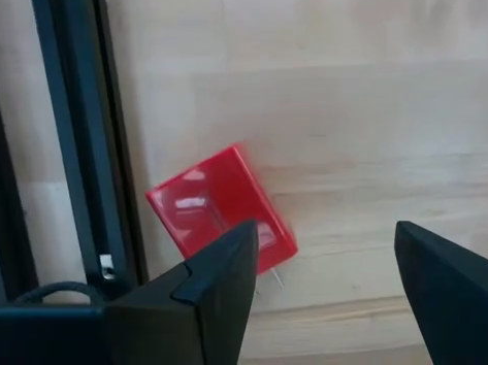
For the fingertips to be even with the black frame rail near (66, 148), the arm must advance 0.052 meters.
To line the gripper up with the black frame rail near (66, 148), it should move 0.116 meters left and 0.018 meters up.
